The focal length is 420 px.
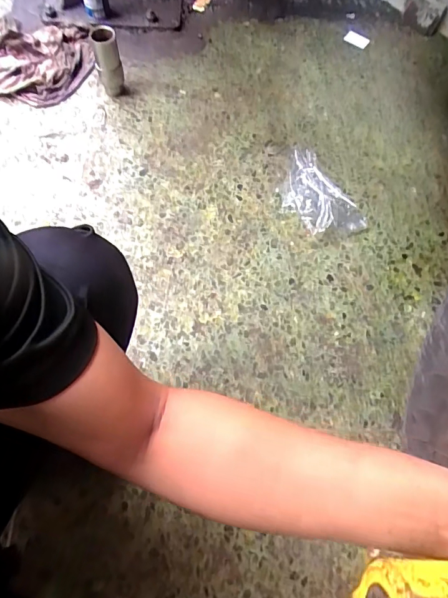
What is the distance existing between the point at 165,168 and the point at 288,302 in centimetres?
41.4

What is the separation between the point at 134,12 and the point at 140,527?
120.8 cm

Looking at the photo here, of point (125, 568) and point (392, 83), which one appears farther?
point (392, 83)

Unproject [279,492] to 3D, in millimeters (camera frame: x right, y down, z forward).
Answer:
(42, 145, 313)

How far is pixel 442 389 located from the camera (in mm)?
473

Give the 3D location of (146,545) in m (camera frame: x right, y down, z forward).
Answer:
(-0.124, 0.397, 0.674)

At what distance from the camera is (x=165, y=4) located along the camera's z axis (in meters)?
1.082

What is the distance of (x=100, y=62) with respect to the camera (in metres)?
0.951

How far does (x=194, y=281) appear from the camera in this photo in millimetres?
849

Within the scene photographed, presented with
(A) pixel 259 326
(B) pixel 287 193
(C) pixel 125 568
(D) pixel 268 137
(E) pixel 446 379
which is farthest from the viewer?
(D) pixel 268 137

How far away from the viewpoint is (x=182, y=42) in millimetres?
1074

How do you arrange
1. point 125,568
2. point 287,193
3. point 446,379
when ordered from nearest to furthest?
1. point 446,379
2. point 125,568
3. point 287,193

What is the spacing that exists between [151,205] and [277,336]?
1.311 ft

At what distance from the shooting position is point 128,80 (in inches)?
40.17

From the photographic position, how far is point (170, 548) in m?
0.674

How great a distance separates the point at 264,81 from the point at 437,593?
3.529 ft

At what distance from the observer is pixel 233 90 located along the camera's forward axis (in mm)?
1045

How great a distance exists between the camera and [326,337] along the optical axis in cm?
81.9

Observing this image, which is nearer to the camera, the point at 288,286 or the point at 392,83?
the point at 288,286

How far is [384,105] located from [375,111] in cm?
3.9

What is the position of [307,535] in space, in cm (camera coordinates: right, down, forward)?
(6.3, 17.8, 31.5)

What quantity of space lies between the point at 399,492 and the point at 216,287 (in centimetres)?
59.6

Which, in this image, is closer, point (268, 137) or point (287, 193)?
point (287, 193)
